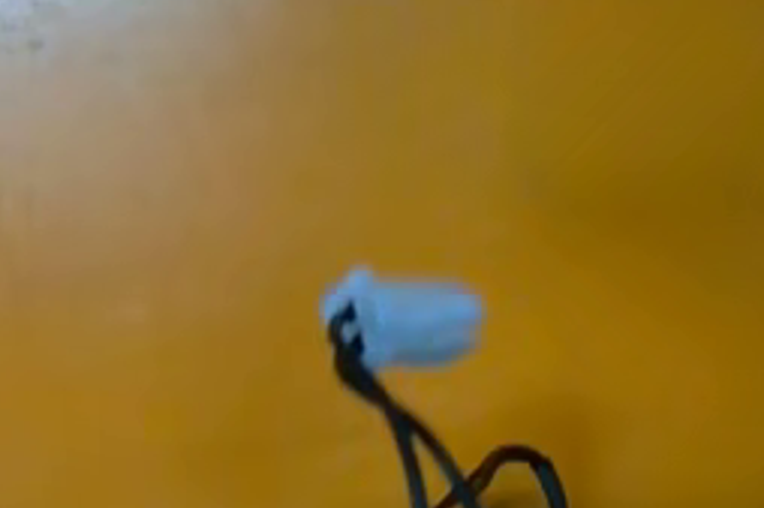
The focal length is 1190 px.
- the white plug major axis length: 1.5 cm
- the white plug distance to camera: 11.8 cm
